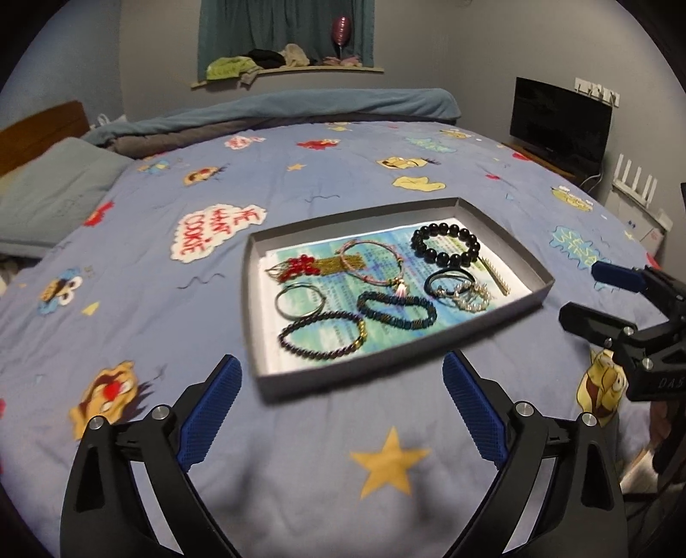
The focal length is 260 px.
Estimate how far from the lens the surface at column 377, row 203 is. No need to be exact. Write numbers in words. Answer: forty centimetres
Of the surface at column 382, row 75 and the surface at column 192, row 347, which sits deeper in the scene? Answer: the surface at column 382, row 75
How much larger is the depth of the surface at column 478, row 150 than that of the surface at column 174, row 426? No need to be exact. Write numbers in words. Answer: sixty-four centimetres
